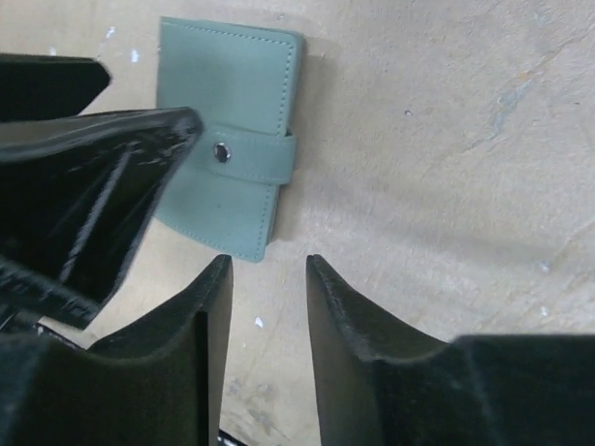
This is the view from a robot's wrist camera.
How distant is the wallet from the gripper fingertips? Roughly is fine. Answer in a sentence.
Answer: The wallet is located 92 millimeters from the end effector's fingertips.
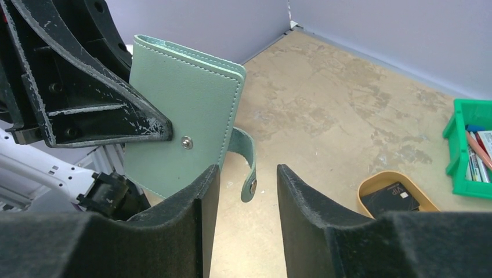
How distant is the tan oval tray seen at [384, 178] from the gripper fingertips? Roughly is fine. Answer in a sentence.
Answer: The tan oval tray is located 418 millimeters from the end effector's fingertips.
